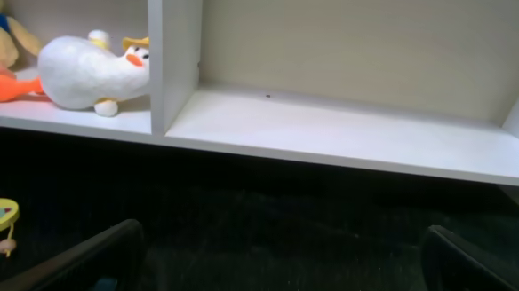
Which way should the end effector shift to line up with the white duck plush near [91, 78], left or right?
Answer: left
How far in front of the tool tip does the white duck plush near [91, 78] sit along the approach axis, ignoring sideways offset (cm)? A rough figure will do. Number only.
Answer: 21
